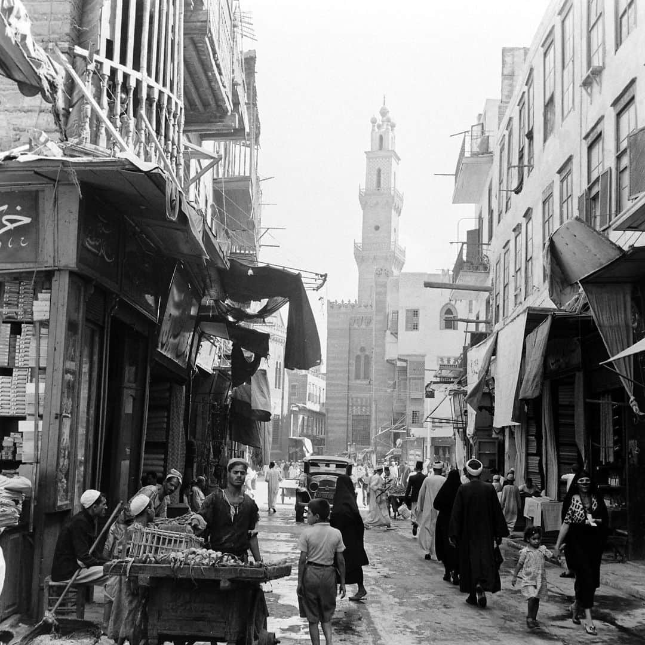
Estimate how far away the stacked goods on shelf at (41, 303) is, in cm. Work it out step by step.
Opposite edges: (43, 289), (41, 321)
Real size ≈ 30.0 cm
Apparent size = √((43 − 41)² + (321 − 289)²) = 32 px
Focal length ≈ 830 px
Depth = focal length × real size / apparent size = 830 × 30.0 / 32 = 778.1 cm
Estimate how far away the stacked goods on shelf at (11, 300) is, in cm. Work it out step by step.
Opposite edges: (9, 280), (9, 320)
Real size ≈ 37.4 cm
Apparent size = 320 − 280 = 40 px
Depth = focal length × real size / apparent size = 830 × 37.4 / 40 = 776.0 cm
